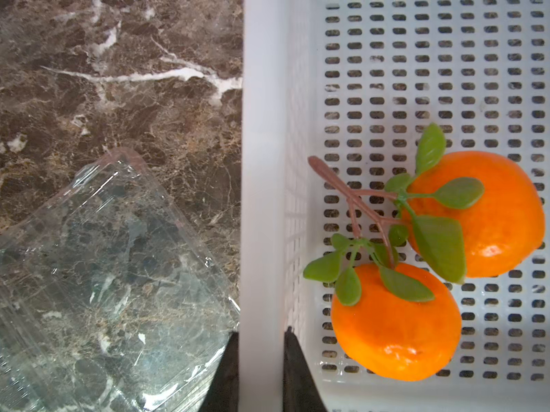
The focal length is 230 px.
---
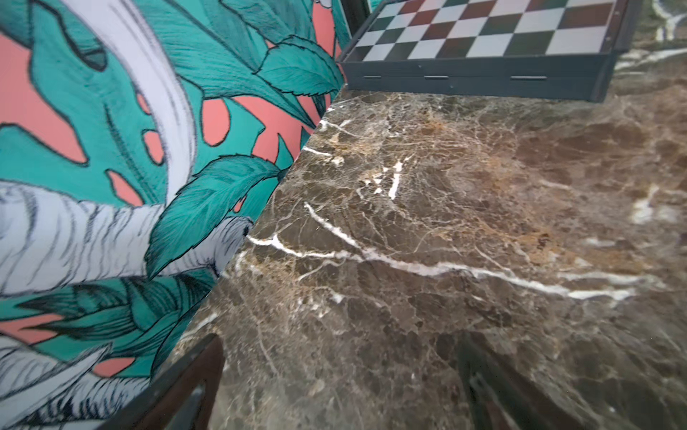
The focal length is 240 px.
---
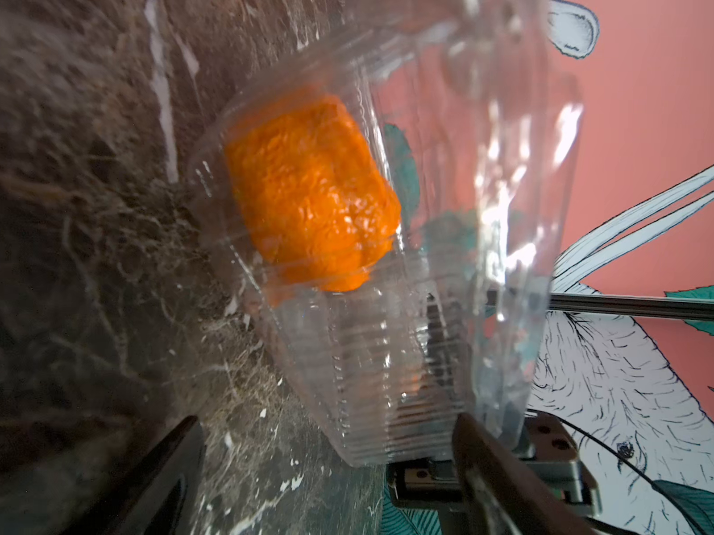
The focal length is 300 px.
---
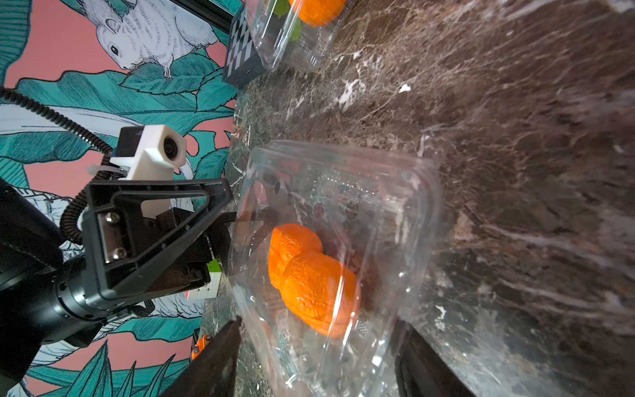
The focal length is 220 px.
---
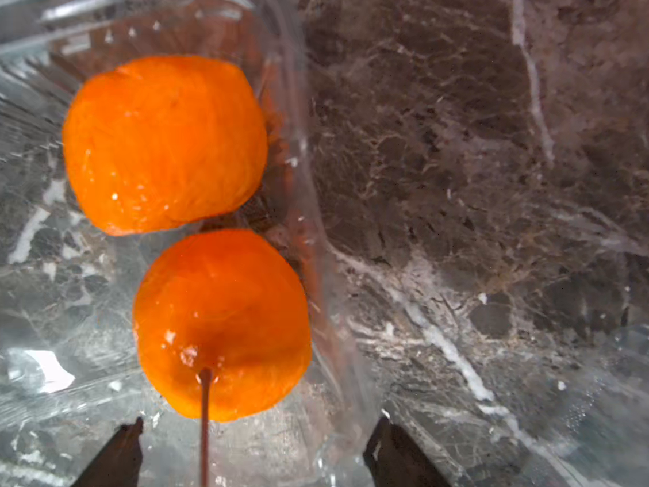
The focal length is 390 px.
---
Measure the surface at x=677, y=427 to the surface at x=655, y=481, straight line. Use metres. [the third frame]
0.122 m.

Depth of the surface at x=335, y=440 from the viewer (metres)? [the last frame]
0.168 m.

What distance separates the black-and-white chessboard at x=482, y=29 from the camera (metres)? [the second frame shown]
0.218 m.

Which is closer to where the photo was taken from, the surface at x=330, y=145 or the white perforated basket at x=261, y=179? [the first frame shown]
The white perforated basket at x=261, y=179.

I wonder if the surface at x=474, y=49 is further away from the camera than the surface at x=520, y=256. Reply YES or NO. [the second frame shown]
YES.

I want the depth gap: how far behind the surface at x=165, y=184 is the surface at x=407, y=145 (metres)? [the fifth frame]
0.053 m.

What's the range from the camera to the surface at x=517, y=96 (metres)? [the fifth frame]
0.151 m.

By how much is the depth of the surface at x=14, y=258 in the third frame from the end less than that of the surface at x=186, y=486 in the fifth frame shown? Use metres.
0.111 m.

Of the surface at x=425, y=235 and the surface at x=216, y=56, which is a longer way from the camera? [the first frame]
The surface at x=216, y=56.

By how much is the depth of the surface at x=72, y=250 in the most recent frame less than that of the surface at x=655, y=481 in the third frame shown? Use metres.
0.530 m.

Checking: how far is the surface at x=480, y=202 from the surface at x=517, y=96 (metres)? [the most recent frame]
0.037 m.

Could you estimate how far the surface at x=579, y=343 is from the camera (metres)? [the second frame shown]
0.122 m.

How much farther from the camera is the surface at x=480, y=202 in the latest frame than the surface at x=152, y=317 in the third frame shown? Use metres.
0.071 m.

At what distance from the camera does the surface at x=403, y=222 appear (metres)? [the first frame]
0.141 m.

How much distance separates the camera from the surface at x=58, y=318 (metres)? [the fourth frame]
0.159 m.

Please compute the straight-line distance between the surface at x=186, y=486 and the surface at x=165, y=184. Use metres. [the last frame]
0.133 m.

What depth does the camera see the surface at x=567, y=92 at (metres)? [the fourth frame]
0.099 m.

